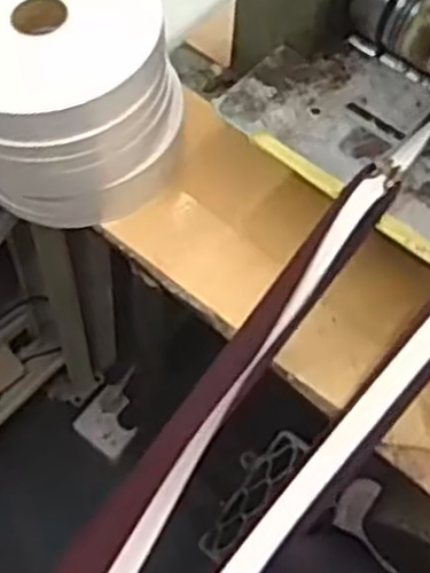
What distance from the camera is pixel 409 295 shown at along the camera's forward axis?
0.651 meters

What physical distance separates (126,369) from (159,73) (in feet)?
2.726

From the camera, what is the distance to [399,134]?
60.3cm

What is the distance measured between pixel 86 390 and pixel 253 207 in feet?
2.572

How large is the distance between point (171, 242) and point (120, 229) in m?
0.040

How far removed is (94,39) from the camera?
59.0 centimetres

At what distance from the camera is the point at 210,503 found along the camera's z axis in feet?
4.130

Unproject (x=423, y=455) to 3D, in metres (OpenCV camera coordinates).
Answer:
(0.140, 0.113, 0.596)

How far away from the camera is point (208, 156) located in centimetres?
68.9

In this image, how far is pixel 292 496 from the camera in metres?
0.499

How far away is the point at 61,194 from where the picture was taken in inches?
25.10

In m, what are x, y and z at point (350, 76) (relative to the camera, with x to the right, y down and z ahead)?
(0.099, -0.154, 0.628)

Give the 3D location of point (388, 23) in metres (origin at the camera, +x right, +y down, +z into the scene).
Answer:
(0.122, -0.185, 0.602)

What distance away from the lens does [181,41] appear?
0.773 metres

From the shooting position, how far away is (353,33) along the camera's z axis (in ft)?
2.105

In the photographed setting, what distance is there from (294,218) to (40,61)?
21.8cm

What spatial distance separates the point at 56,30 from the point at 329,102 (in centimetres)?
20.0
